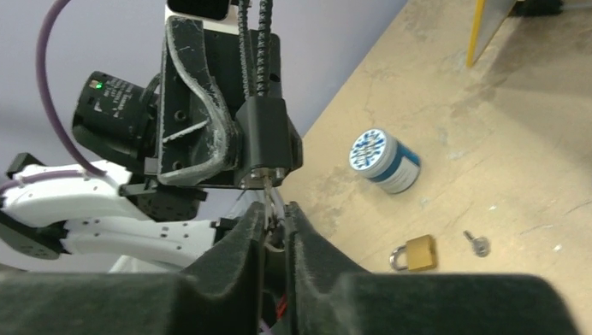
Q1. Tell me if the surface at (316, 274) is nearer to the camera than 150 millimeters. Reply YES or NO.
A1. YES

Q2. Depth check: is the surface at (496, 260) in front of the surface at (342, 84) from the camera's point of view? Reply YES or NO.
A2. YES

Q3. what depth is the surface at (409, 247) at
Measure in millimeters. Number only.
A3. 435

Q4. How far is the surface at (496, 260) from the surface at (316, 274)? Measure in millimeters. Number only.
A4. 354

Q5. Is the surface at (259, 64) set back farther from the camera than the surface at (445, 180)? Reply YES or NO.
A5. NO

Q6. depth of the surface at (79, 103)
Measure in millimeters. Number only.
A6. 265

